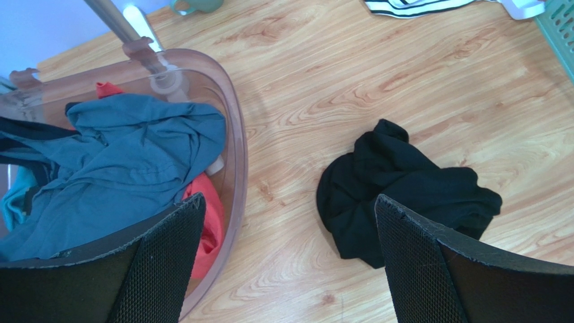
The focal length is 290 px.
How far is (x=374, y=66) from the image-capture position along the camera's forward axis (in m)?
0.47

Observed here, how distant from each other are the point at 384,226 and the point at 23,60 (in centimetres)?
72.1

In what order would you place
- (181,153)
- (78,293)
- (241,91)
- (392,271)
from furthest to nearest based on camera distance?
(241,91), (181,153), (392,271), (78,293)

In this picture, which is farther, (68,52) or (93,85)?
(68,52)

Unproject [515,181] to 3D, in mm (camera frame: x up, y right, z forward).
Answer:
(-23, 307, 394)

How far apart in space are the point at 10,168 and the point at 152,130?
0.23 meters

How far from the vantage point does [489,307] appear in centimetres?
6.3

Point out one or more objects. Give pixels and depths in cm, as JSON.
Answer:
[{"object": "clothes tub", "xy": [239, 176], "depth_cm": 32.0}]

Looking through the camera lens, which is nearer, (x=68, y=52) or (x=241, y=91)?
(x=241, y=91)

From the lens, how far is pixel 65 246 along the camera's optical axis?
0.37 m

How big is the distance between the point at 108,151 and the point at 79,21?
11.80 inches

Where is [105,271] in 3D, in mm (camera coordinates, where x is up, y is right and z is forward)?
(-26, -45, 69)

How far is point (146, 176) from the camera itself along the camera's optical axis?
0.40 metres

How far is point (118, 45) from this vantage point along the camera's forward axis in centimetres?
54.8

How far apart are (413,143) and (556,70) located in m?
0.24

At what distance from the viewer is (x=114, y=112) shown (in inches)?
16.01

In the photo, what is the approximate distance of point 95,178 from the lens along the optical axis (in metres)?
0.39

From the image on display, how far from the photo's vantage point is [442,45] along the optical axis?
0.46 metres
